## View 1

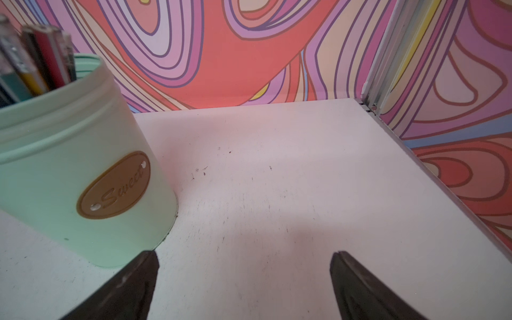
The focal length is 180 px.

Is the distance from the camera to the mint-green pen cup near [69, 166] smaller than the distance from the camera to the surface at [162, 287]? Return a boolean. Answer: True
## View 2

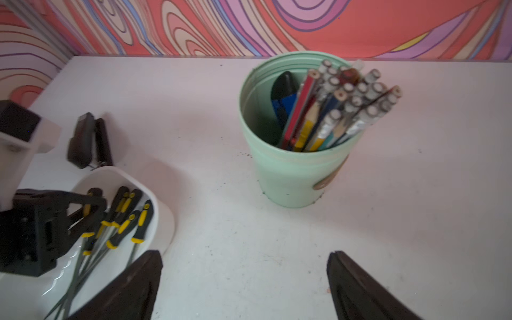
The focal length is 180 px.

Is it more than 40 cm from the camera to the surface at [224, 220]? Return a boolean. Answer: False
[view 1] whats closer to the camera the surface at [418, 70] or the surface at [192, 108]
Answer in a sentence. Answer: Between the surface at [418, 70] and the surface at [192, 108], the one that comes first in depth is the surface at [418, 70].
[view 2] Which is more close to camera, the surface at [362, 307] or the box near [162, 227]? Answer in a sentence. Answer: Comparing the surface at [362, 307] and the box near [162, 227], the smaller distance from the camera belongs to the surface at [362, 307].
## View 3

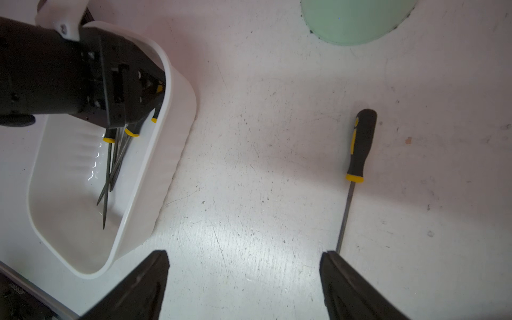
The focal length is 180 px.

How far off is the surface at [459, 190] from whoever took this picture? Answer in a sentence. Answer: The camera is separated from the surface at [459, 190] by 15.5 cm.
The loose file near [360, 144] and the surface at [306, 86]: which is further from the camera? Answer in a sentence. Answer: Between the loose file near [360, 144] and the surface at [306, 86], the greater distance from the camera belongs to the surface at [306, 86].
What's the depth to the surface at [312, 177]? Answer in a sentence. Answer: The image puts the surface at [312, 177] at a depth of 18.8 cm.
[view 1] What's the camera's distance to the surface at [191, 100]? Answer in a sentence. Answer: Relative to the camera, the surface at [191, 100] sits at a depth of 43.1 cm.
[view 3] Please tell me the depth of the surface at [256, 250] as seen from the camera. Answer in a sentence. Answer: From where the picture was taken, the surface at [256, 250] is about 20.3 cm away.
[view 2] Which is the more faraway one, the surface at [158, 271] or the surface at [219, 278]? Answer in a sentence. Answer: Between the surface at [158, 271] and the surface at [219, 278], the one lying at greater depth is the surface at [219, 278].
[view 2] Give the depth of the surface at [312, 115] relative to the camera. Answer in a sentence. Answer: The surface at [312, 115] has a depth from the camera of 11.1 cm.
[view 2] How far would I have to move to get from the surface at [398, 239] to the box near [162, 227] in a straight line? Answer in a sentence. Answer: The actual distance between the surface at [398, 239] and the box near [162, 227] is close to 30.9 cm.
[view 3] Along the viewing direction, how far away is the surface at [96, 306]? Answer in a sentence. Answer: The z-distance from the camera to the surface at [96, 306] is 6.3 cm.
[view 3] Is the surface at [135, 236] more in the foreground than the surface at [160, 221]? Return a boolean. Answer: True
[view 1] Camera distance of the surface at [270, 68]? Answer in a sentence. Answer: By my estimate, the surface at [270, 68] is 39.4 cm from the camera.
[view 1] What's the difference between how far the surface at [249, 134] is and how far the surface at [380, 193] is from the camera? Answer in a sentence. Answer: The surface at [249, 134] sits deeper in the scene than the surface at [380, 193], by 9.5 cm.
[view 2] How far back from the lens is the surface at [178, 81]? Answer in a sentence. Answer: From where the picture was taken, the surface at [178, 81] is about 43.5 cm away.
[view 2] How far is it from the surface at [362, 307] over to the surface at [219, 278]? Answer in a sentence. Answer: The vector from the surface at [362, 307] to the surface at [219, 278] has a length of 21.6 cm.
